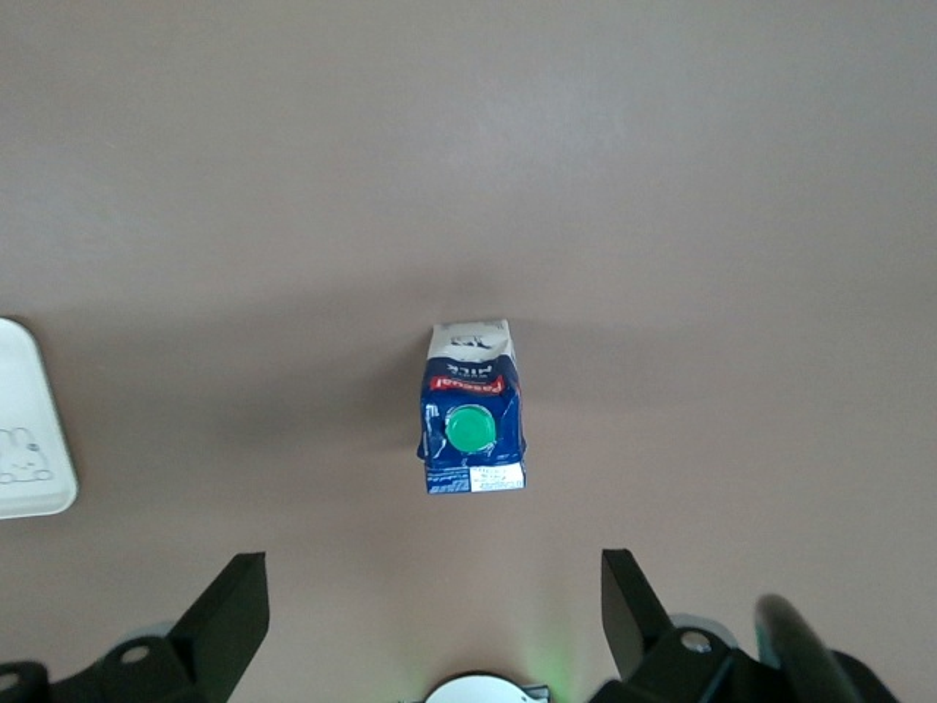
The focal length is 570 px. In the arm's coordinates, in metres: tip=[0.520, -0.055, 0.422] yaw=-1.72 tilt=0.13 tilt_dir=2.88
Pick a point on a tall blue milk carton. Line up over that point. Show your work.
Tall blue milk carton: at (473, 445)
Where the gripper would land: (462, 309)
Offset right in the picture: about 0.010 m
Offset up in the picture: about -0.060 m
Picture right, in the arm's axes = (cos(yaw), sin(yaw)) = (cos(-1.72), sin(-1.72)) = (-0.149, -0.989)
Picture up, in the arm's axes = (-sin(yaw), cos(yaw)) = (0.989, -0.149)
Move = offset right * picture right + offset up * picture up = 0.010 * (-0.149, -0.989) + (-0.060) * (0.989, -0.149) = (-0.061, -0.001) m
Goal = tip + move = (0.520, -0.055) + (-0.061, -0.001) = (0.459, -0.056) m
Distance to move = sqrt((-0.061)^2 + (-0.001)^2) = 0.061 m
Lined up before the move (within 0.02 m)? 0.061 >= 0.02, so no
